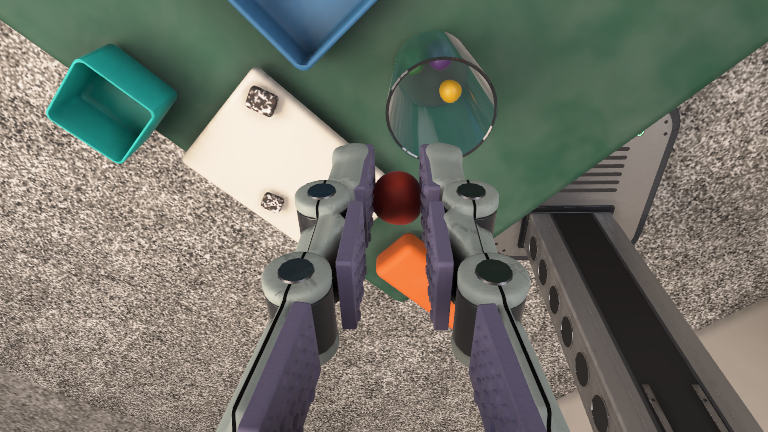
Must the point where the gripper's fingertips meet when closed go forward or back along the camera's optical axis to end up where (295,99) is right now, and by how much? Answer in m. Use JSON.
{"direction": "forward", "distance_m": 0.215}

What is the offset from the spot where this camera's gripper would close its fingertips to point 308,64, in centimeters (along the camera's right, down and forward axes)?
(-5.6, -10.1, 17.7)

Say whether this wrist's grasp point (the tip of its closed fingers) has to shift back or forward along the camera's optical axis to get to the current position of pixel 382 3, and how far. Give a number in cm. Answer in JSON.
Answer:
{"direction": "forward", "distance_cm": 18.6}

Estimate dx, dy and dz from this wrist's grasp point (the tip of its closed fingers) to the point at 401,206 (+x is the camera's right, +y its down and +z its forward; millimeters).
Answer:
(2, 1, 3)

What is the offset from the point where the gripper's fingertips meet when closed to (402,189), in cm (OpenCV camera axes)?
(0.2, -0.4, 0.3)

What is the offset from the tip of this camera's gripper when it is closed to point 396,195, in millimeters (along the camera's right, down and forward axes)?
(0, -2, 2)

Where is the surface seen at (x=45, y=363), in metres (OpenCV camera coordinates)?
(-1.435, 0.625, 1.927)

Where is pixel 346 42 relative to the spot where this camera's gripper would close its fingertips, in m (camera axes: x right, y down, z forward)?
(-0.032, -0.126, 0.201)

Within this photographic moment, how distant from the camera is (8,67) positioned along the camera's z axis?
1.214 meters

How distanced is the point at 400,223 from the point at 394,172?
0.055 ft

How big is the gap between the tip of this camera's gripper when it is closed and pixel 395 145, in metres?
0.255

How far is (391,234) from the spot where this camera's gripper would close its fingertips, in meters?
0.303

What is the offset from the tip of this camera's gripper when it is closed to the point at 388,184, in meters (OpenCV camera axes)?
(-0.002, -0.006, 0.004)

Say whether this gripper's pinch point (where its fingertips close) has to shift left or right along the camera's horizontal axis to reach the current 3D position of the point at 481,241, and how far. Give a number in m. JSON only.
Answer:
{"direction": "right", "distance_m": 0.020}

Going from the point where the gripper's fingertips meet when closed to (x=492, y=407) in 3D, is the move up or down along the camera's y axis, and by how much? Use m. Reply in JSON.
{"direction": "down", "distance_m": 0.039}

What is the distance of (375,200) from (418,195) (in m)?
0.014

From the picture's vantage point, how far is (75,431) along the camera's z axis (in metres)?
2.224

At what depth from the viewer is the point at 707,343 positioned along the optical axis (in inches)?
66.14

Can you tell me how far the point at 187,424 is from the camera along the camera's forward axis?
2.170m

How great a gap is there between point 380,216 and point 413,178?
1.6cm
